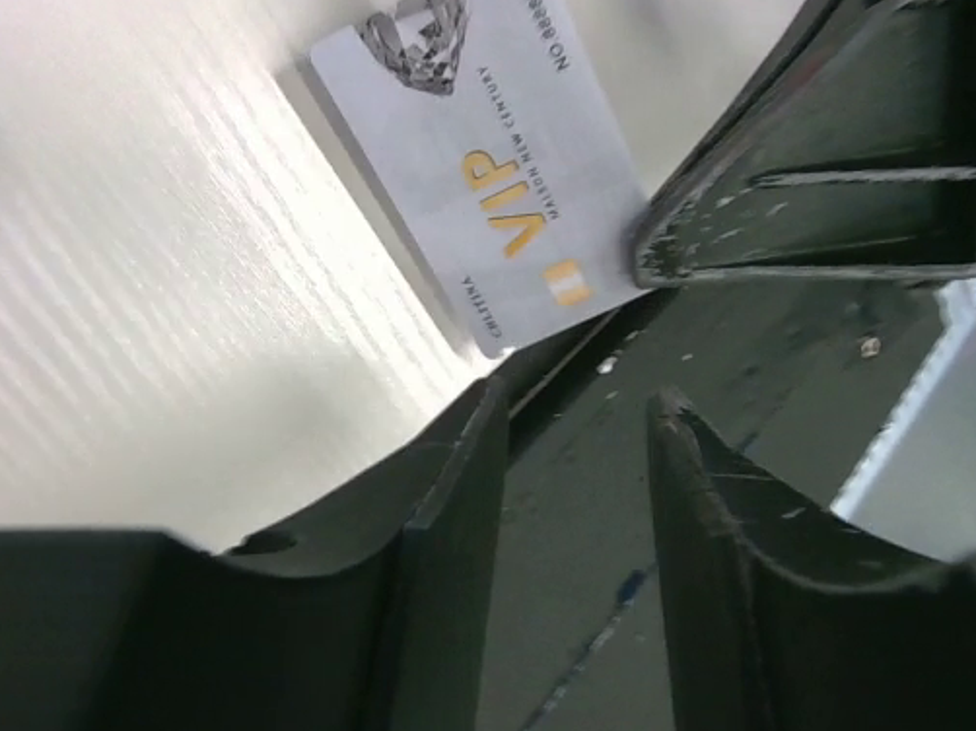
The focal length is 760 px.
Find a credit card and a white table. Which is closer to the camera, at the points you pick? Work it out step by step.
Credit card: pixel (471, 131), depth ≈ 17.3 cm
White table: pixel (113, 228), depth ≈ 15.3 cm
Comparison: 15.3 < 17.3
Closer to the camera: white table
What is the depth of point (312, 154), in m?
0.18
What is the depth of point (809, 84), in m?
0.16
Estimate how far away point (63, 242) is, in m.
0.15
